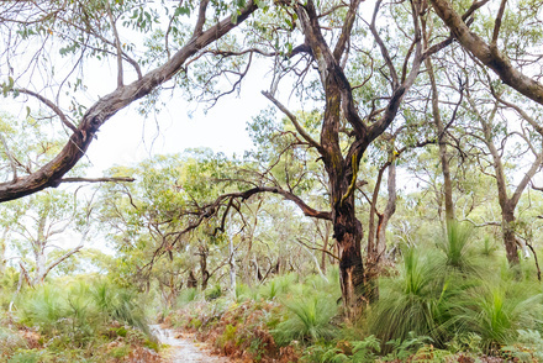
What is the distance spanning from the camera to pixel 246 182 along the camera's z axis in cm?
937

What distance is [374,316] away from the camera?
6365 mm

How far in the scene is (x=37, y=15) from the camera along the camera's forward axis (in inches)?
228

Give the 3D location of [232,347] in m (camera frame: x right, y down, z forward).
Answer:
(-0.79, 3.65, 9.93)

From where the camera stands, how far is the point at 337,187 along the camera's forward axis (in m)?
7.67

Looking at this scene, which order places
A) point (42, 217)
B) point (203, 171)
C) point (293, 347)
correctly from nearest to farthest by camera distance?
point (293, 347)
point (203, 171)
point (42, 217)

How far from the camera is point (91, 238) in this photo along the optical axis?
2425cm

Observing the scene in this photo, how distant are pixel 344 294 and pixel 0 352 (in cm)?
470

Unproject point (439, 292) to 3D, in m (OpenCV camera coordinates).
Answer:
(2.40, 1.57, 6.16)

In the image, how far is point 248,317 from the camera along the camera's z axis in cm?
1103

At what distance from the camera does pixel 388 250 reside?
1340cm

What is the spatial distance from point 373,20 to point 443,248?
419 centimetres

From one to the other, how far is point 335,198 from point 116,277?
5.24 m

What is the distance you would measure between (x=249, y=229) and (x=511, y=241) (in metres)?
16.0

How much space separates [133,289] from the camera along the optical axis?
34.0ft

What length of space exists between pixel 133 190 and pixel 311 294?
635 inches

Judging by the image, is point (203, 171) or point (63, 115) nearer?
point (63, 115)

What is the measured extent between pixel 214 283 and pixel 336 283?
25781 millimetres

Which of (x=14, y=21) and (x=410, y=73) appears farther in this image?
(x=410, y=73)

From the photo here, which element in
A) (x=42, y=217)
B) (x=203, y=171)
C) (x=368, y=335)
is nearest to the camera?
(x=368, y=335)

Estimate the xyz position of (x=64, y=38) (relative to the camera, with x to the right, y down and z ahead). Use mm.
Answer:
(-2243, -1495, 6253)

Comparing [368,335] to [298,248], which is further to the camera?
[298,248]

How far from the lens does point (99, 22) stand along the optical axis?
259 inches
